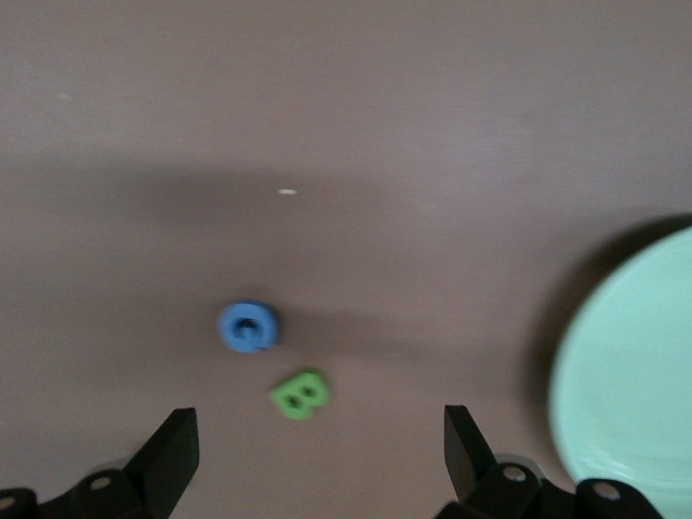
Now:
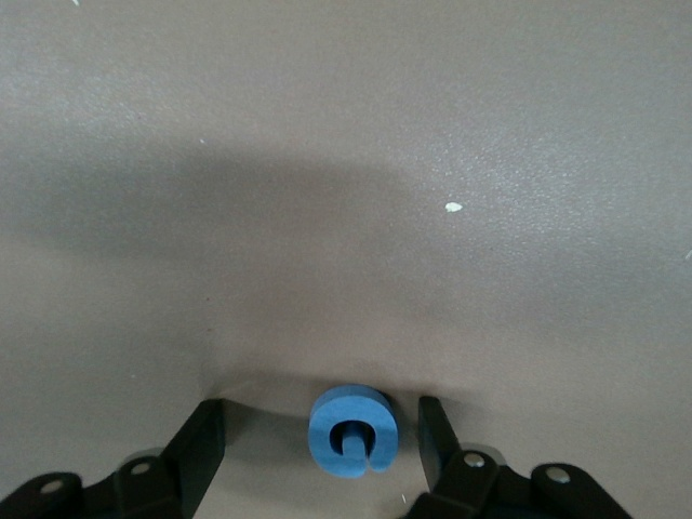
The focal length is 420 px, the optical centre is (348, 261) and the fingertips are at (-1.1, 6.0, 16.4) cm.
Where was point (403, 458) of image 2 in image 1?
[283, 343]
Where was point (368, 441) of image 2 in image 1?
[257, 332]
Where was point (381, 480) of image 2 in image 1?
[268, 355]
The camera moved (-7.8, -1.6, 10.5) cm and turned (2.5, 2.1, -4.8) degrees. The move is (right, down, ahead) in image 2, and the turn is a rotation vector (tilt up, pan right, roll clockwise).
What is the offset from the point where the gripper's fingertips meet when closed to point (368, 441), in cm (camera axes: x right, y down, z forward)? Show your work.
In image 1: (257, 332)
Lens distortion: small
With the camera's turn undone = (257, 332) rotated by (-2.5, -2.1, 4.8) degrees = (233, 343)
Parallax in x = 233 − 368 = -135 px
Pixels from centre = 233 − 348 = -115 px
Depth = (focal length × move right − pixels from centre × move ahead) / parallax = (420 × (-7.8) − (-115) × 10.5) / (-135) = (-3276 − (-1207.5)) / (-135) = -2068.5 / (-135) = 15.3 cm
Right of the camera = (x − centre x) × depth / focal length = (368 − 348) × 15.3 / 420 = 0.7 cm
Down from the camera = (y − centre y) × depth / focal length = (441 − 261) × 15.3 / 420 = 6.6 cm
Offset = (right, down, depth) − fingertips = (0.7, 6.6, 15.3) − (-1.1, 6.0, 16.4) = (1.8, 0.6, -1.1) cm
Would the fingertips close on that exact spot? yes
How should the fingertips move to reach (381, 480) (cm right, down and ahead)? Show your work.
In image 1: (268, 355)
Lens distortion: small
With the camera's turn undone = (268, 355) rotated by (-2.5, -2.1, 4.8) degrees = (242, 367)
Parallax in x = 242 − 381 = -139 px
Pixels from centre = 242 − 348 = -106 px
Depth = (focal length × move right − pixels from centre × move ahead) / parallax = (420 × (-7.8) − (-106) × 10.5) / (-139) = (-3276 − (-1113)) / (-139) = -2163 / (-139) = 15.6 cm
Right of the camera = (x − centre x) × depth / focal length = (381 − 348) × 15.6 / 420 = 1.2 cm
Down from the camera = (y − centre y) × depth / focal length = (480 − 261) × 15.6 / 420 = 8.1 cm
Offset = (right, down, depth) − fingertips = (1.2, 8.1, 15.6) − (-1.1, 6.0, 16.4) = (2.3, 2.1, -0.8) cm
Would the fingertips close on that exact spot? no
